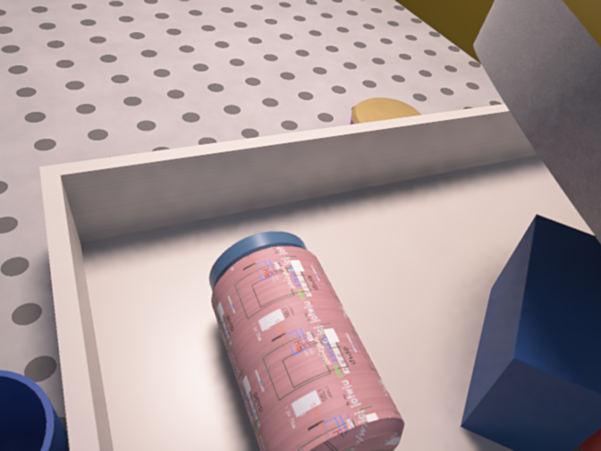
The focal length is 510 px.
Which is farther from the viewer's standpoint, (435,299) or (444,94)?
(444,94)

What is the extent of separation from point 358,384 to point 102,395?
0.160 meters

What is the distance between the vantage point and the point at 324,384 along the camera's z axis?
273 mm

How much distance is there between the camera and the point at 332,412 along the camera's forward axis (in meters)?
0.263

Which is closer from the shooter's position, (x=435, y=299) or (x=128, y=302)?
(x=128, y=302)

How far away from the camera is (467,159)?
0.543m

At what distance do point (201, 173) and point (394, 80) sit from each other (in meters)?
0.363

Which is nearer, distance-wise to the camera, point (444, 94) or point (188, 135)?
point (188, 135)

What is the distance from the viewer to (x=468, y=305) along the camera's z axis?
0.421 meters

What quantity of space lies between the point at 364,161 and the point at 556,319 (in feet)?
0.777

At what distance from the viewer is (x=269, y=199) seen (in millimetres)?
473

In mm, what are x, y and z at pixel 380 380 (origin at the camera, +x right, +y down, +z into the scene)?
(47, 90, 294)

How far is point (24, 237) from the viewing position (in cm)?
42.9

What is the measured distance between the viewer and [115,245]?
42.8 cm

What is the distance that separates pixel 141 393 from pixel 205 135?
0.289 meters

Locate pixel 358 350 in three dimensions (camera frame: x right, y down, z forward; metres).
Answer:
(0.034, 0.074, 0.299)

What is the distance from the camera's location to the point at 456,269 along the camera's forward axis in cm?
44.8
